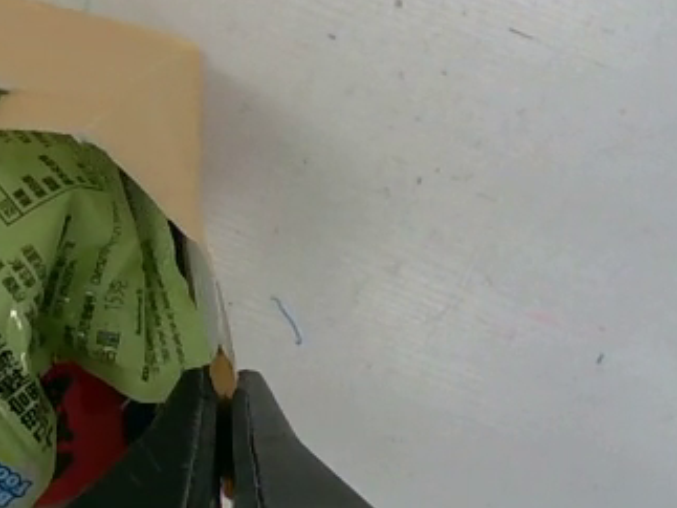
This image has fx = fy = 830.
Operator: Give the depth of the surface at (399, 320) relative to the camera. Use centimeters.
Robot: 35.5cm
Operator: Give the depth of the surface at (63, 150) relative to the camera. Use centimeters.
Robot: 16.4cm
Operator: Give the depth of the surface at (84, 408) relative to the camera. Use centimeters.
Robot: 17.1cm
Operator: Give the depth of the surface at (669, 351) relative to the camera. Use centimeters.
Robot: 37.3cm
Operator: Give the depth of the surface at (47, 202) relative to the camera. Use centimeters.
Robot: 15.7cm
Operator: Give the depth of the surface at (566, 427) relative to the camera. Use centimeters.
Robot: 37.8cm
